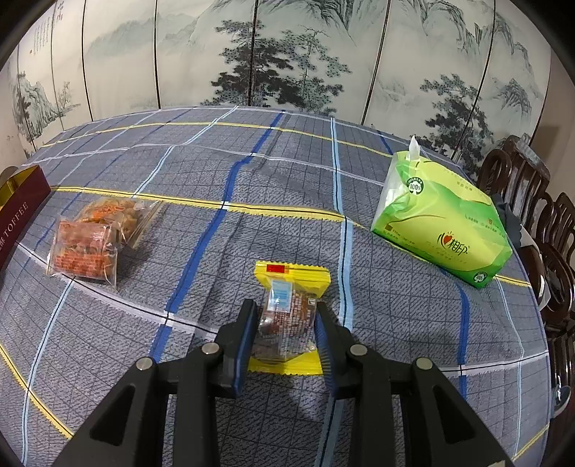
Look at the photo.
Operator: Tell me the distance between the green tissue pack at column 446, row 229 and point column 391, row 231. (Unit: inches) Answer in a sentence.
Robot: The green tissue pack at column 446, row 229 and point column 391, row 231 sit about 1.9 inches from each other.
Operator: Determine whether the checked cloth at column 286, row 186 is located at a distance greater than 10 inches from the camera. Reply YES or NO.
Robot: NO
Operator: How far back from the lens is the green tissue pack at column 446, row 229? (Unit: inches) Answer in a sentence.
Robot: The distance from the camera to the green tissue pack at column 446, row 229 comes out to 5.6 inches.
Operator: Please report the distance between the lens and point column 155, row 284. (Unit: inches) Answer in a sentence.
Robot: The range from the camera to point column 155, row 284 is 5.0 inches.
